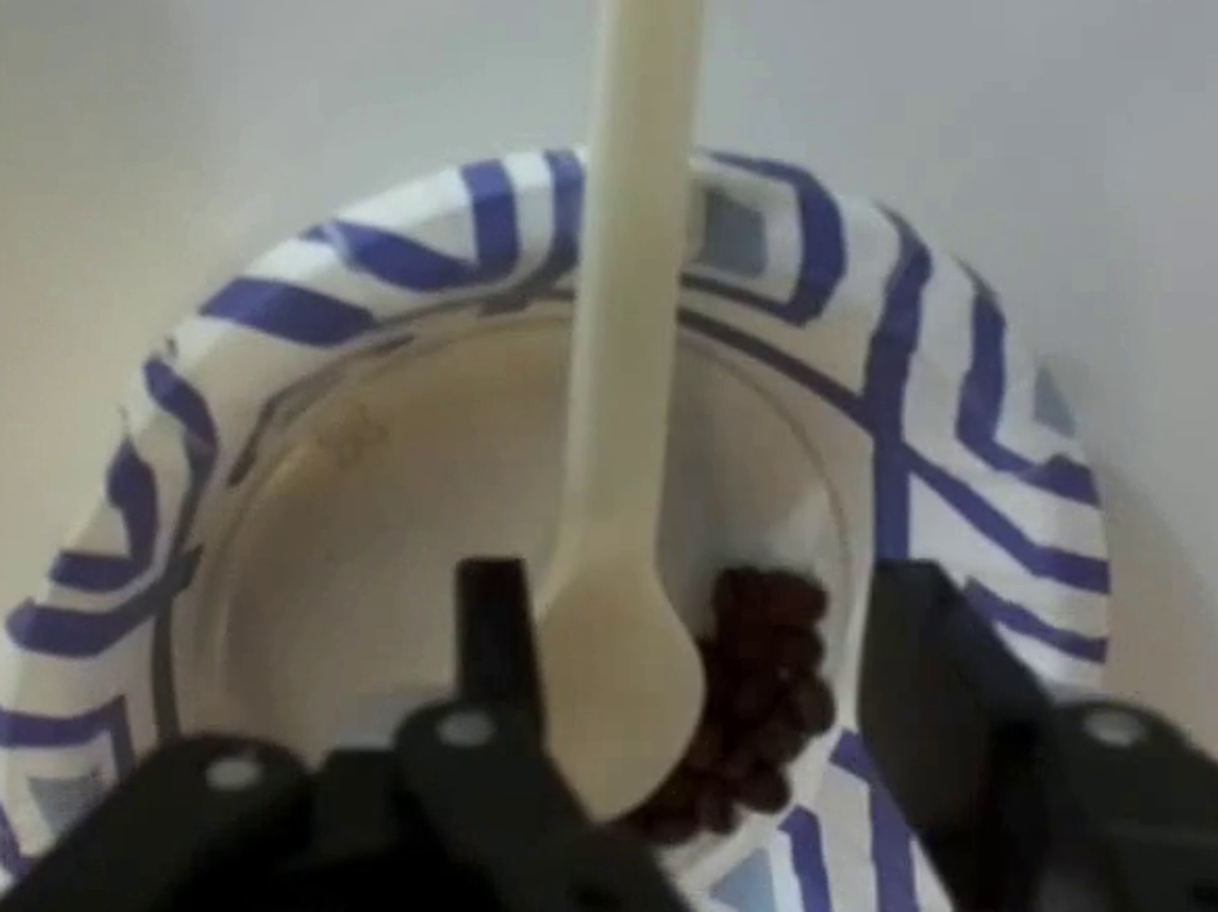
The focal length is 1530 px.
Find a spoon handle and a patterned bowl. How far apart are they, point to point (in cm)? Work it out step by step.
Spoon handle: pixel (642, 109), depth ≈ 15.6 cm
Patterned bowl: pixel (336, 452), depth ≈ 21.3 cm
Difference across the image ≈ 4.7 cm
Depth difference = 21.3 - 15.6 = 5.7 cm
Distance = sqrt(difference across the image^2 + depth difference^2) = sqrt(4.7^2 + 5.7^2) = 7.4 cm
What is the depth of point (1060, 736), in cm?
12.6
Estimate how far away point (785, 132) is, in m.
0.213
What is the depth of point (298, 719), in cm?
22.6
